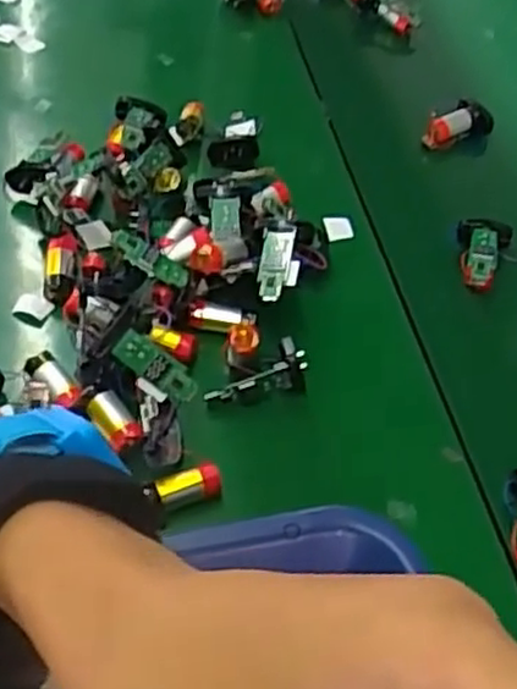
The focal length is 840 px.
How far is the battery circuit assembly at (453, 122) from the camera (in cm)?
59.1
